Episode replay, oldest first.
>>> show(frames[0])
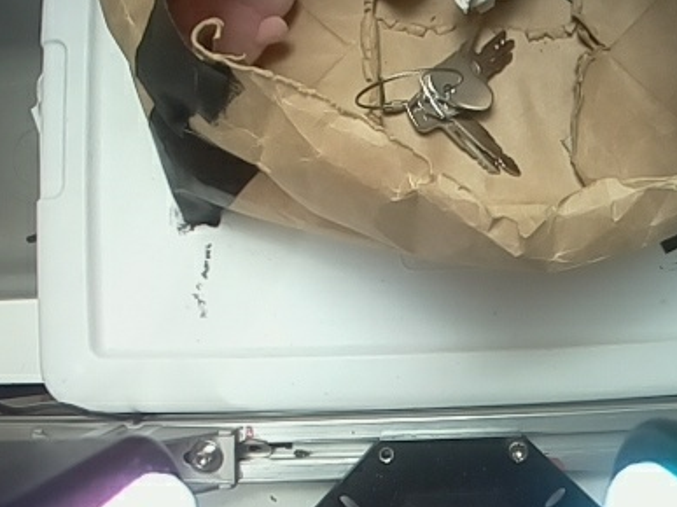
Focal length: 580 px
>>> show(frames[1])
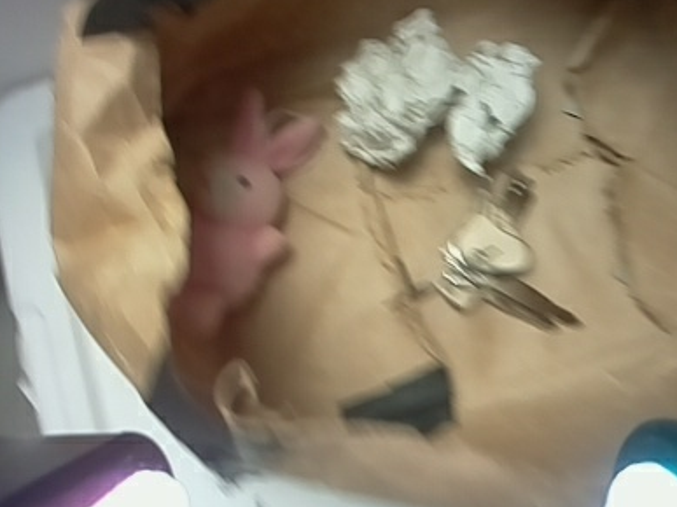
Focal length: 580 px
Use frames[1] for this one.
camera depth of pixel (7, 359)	282 mm
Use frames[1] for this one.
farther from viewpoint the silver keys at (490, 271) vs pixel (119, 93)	the silver keys at (490, 271)
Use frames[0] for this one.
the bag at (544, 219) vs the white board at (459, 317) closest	the bag
